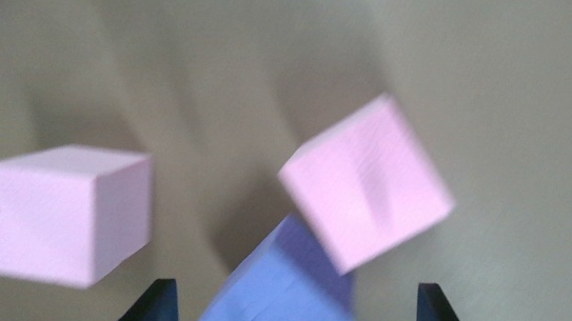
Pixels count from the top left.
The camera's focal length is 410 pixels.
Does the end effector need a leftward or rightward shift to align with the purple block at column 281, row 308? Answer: left
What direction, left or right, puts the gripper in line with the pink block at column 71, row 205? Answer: left
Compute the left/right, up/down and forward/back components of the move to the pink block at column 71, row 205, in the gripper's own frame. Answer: left: 120 mm, up: 29 mm, forward: 47 mm
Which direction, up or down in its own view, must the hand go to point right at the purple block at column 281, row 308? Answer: down
